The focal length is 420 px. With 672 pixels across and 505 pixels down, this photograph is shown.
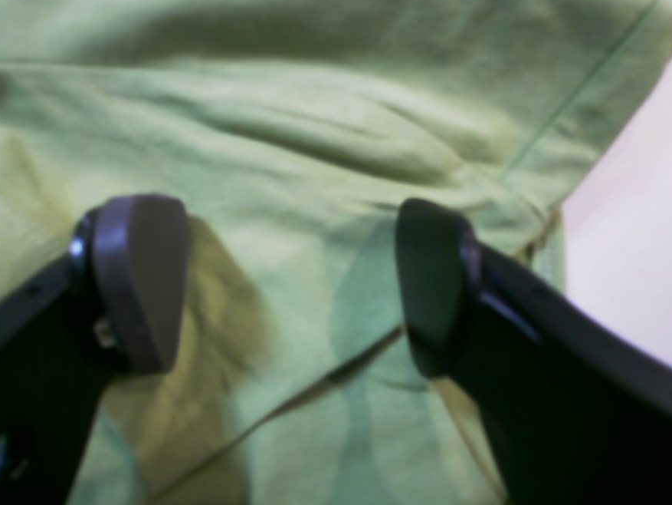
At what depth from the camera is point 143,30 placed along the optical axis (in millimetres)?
97

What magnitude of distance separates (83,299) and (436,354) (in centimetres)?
6.9

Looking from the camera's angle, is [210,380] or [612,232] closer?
[210,380]

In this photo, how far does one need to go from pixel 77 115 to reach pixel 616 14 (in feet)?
0.41

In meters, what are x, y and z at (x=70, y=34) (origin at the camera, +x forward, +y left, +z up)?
(0.096, 0.065, 0.053)

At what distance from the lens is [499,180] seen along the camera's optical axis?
108 millimetres

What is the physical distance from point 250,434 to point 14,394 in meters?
0.05

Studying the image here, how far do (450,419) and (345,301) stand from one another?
0.04 meters

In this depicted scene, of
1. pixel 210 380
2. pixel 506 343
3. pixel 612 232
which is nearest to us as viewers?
pixel 506 343

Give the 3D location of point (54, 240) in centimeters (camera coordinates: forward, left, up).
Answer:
(9.4, 6.7, 0.3)

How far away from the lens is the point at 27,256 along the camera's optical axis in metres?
0.09

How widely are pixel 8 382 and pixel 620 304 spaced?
0.16 m

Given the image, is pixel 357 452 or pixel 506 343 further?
pixel 357 452

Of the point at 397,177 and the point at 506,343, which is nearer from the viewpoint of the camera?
the point at 506,343

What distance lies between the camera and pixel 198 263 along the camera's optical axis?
3.89 inches

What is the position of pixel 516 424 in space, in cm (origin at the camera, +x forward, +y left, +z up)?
(7.4, -3.0, -2.9)

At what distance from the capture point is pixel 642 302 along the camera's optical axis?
14.5cm

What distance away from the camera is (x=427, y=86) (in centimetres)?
10.6

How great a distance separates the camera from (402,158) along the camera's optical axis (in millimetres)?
102

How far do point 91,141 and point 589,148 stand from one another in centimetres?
12.0

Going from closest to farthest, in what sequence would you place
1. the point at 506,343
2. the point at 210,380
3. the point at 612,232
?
the point at 506,343 → the point at 210,380 → the point at 612,232

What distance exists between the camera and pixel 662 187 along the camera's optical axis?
0.484 feet

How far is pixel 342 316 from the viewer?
0.333ft
